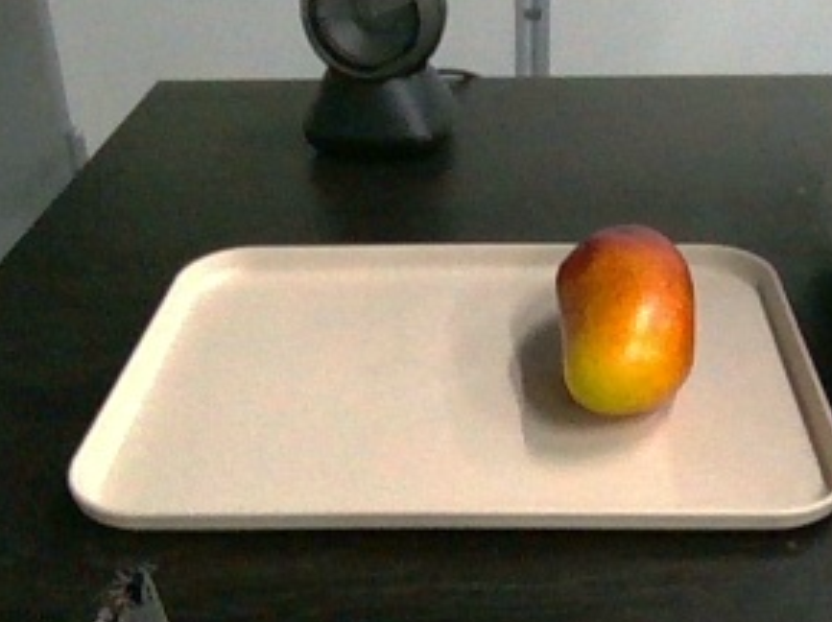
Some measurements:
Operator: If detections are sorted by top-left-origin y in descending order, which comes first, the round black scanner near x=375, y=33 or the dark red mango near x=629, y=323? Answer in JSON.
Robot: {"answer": "the dark red mango"}
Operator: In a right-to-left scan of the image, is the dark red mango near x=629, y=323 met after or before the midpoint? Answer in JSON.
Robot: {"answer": "before"}
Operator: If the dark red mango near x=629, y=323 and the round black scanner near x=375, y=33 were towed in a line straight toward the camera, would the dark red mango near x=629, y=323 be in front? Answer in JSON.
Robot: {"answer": "yes"}
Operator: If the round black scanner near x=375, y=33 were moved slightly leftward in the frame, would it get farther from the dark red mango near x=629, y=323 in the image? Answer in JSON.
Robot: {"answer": "yes"}
